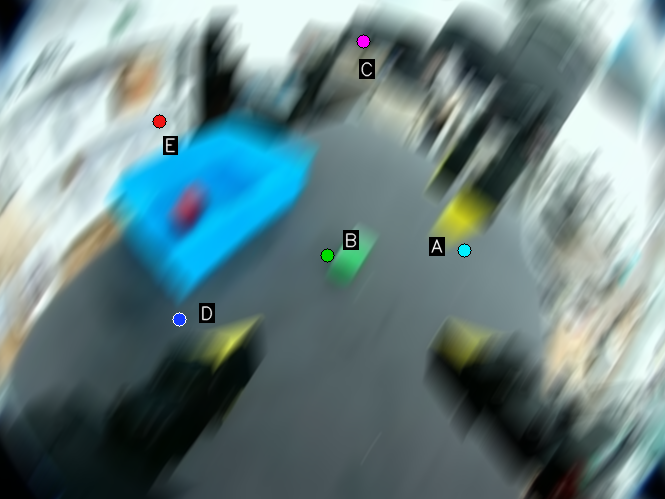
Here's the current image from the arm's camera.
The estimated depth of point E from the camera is 105.6 cm.
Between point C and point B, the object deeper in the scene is point C.
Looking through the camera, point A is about 39.0 cm away.
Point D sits 20.9 cm from the camera.
